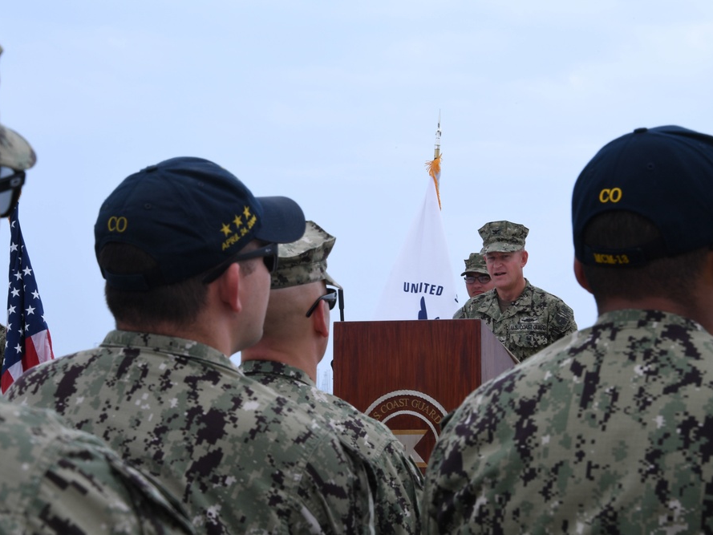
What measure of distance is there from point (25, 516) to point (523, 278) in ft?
24.4

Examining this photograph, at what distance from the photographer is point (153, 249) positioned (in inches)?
86.2

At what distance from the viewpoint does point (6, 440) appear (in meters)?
1.13

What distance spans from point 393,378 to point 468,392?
33 centimetres

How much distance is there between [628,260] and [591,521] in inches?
19.4

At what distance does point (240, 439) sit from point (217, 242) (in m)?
0.45

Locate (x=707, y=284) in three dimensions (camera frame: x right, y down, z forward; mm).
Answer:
(672, 32, 1920)

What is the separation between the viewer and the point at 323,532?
2.12 meters

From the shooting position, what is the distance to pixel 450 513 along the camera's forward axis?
1999 millimetres

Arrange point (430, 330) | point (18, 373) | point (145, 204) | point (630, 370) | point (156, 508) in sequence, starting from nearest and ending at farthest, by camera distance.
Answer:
point (156, 508) → point (630, 370) → point (145, 204) → point (430, 330) → point (18, 373)

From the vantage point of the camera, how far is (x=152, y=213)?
2.22 meters

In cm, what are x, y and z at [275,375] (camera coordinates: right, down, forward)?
(-23, 31, 289)

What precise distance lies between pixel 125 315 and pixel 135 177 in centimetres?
32

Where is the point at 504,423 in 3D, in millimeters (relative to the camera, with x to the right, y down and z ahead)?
(283, 297, 1919)

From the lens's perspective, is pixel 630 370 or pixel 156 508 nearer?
pixel 156 508

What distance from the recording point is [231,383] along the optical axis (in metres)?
2.14

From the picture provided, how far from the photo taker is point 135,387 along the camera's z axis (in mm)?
2139

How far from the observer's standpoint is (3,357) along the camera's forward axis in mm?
9705

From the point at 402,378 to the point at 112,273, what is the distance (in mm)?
2115

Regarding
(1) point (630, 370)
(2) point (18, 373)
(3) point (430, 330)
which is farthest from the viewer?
(2) point (18, 373)

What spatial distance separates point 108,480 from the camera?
1194mm

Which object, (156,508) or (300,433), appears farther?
(300,433)

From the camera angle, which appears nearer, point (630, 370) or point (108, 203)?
point (630, 370)
